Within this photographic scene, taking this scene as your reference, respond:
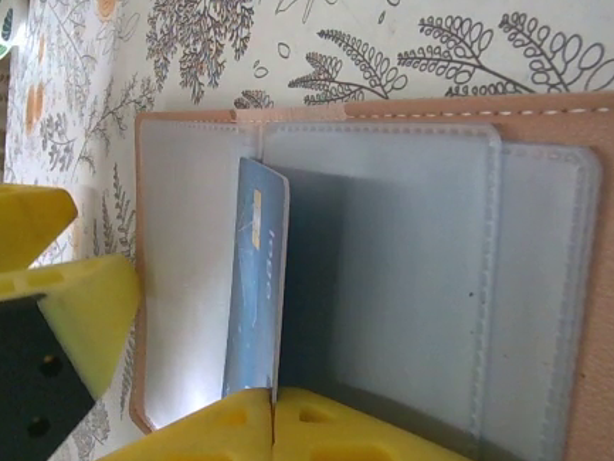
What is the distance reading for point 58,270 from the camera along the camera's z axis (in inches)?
6.15

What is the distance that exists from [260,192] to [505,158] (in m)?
0.053

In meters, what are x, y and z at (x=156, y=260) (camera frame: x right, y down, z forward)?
(-0.051, 0.010, 0.185)

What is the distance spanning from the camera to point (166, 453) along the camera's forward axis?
7.1cm

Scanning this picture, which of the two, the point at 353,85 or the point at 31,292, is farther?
the point at 31,292

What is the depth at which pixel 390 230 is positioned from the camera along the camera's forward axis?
97mm

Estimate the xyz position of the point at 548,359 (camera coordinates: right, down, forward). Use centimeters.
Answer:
(3.1, 1.7, 7.4)

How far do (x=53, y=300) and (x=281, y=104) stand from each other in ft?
0.252

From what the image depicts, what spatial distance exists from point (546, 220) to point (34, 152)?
39.6cm

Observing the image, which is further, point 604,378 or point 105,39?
point 105,39

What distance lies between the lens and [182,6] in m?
0.175

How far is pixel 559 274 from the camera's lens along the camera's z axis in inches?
2.88

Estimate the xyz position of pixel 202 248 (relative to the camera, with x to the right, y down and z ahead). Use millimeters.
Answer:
(-30, 5, 157)

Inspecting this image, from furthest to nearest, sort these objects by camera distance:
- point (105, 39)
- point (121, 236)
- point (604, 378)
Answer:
point (105, 39), point (121, 236), point (604, 378)

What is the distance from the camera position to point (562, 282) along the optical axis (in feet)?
0.239

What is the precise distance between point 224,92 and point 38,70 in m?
0.309

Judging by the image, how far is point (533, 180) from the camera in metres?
0.076

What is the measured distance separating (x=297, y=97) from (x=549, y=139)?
0.198 ft

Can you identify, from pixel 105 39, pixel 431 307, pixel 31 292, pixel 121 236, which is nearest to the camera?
pixel 431 307

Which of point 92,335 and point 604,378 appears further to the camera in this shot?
point 92,335

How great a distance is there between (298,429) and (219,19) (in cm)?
11.7

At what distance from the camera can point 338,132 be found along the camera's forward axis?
10.8 cm

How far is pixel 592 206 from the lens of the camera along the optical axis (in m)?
0.070
